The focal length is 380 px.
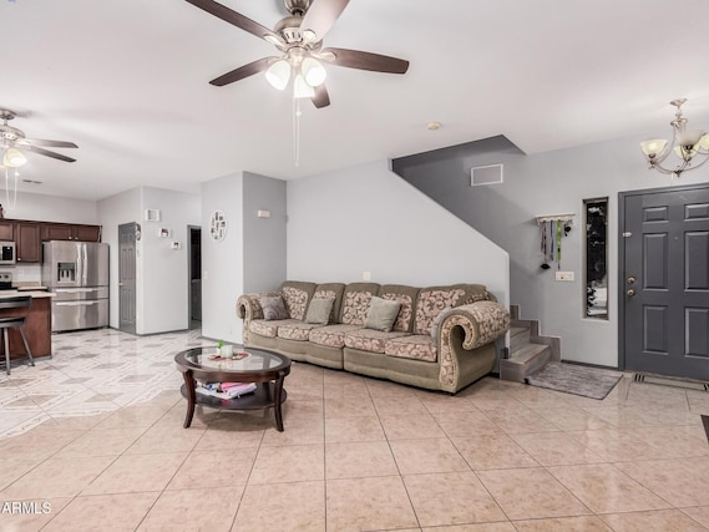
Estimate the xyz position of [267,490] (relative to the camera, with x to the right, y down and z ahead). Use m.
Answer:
(-0.49, 1.26, 2.15)

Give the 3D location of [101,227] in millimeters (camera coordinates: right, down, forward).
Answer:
(-5157, -791, 7859)

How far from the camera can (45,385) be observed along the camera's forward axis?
4.01 metres

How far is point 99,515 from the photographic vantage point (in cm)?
194

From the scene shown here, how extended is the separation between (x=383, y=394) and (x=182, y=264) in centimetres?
507

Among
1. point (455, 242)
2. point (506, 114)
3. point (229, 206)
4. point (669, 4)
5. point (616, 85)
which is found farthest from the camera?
point (229, 206)

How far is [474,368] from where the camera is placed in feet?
12.4

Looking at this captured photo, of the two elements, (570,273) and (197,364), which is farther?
(570,273)

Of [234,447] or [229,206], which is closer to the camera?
[234,447]

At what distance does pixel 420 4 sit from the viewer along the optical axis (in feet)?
6.81

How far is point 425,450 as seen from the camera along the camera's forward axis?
102 inches

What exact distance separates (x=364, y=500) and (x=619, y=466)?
1.62 metres

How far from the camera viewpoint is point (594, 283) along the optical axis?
4568 mm

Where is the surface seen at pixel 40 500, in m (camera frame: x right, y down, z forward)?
(-1.69, 1.26, 2.08)

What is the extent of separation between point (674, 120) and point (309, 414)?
442cm

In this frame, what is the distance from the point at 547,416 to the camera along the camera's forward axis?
10.2 feet

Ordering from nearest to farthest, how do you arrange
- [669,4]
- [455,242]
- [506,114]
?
[669,4]
[506,114]
[455,242]

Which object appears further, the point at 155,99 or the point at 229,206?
the point at 229,206

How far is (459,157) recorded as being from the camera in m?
5.65

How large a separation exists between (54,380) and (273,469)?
10.8 ft

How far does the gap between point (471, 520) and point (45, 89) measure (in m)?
4.22

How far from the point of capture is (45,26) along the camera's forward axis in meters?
2.29

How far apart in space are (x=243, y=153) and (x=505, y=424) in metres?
4.18
